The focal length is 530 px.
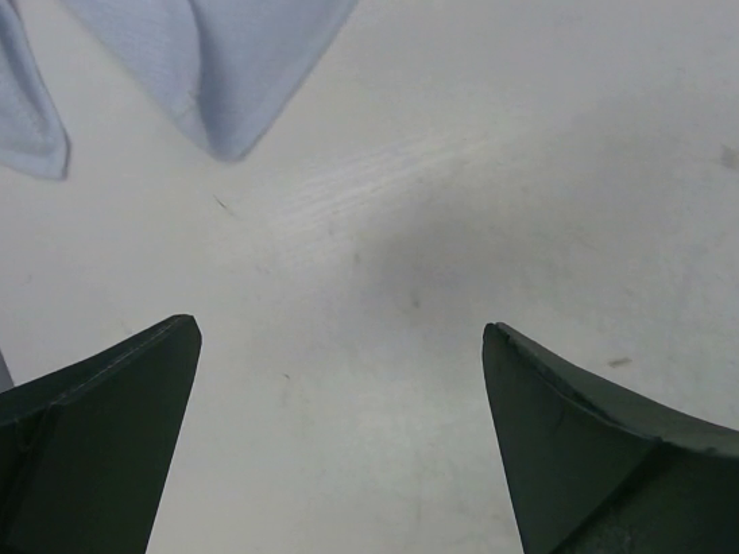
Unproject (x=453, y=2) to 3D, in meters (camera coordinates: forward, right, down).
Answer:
(0.295, 0.047, -0.154)

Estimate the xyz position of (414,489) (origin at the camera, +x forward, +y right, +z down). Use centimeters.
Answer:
(34.1, 2.9, 13.6)

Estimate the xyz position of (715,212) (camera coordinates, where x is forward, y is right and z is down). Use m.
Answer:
(0.295, 0.192, -0.036)

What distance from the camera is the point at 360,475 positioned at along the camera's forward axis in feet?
1.126

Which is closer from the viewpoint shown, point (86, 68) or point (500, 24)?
point (500, 24)

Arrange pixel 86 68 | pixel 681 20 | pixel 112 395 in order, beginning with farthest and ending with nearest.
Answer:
pixel 86 68, pixel 681 20, pixel 112 395

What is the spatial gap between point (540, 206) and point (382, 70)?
12.0cm

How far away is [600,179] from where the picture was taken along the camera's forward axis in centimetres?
30.0

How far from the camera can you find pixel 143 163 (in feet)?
1.084

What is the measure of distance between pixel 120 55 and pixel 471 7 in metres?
0.211

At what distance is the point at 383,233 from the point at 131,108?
0.177 metres

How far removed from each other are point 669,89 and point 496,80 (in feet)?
0.303

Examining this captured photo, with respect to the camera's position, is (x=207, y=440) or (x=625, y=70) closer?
(x=625, y=70)

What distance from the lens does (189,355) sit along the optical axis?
142 millimetres

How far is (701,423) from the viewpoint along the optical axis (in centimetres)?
7.9

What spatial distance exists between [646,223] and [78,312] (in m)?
0.359

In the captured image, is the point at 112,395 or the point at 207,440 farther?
the point at 207,440

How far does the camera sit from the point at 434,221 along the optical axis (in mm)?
315

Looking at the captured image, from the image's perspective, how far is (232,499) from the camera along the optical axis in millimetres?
356

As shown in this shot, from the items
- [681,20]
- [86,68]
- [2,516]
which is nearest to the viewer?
[2,516]

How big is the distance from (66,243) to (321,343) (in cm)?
18.3

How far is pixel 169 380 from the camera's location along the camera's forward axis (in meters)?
0.127

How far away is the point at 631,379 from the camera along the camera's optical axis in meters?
0.314
